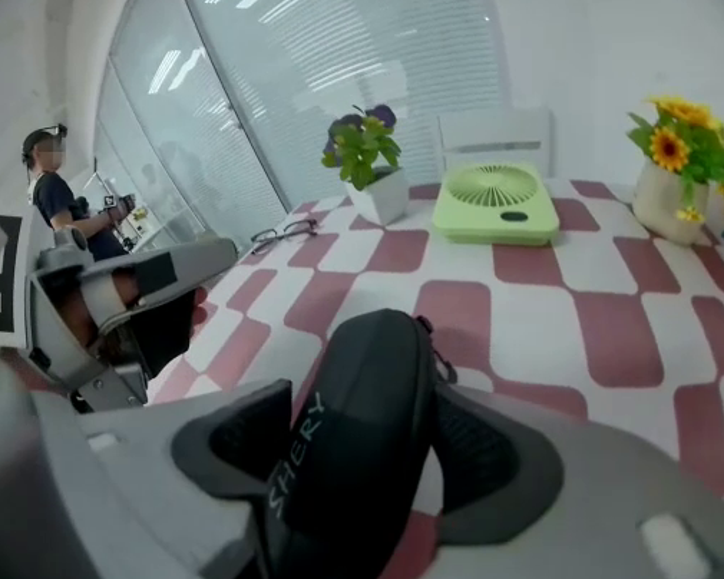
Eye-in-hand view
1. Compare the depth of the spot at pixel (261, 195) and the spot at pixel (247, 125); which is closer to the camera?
spot at pixel (247, 125)
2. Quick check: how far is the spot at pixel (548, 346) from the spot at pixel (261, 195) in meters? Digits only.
1.362
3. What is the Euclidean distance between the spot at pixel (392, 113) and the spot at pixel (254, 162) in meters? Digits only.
1.051
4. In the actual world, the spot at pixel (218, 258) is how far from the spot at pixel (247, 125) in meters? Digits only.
1.103
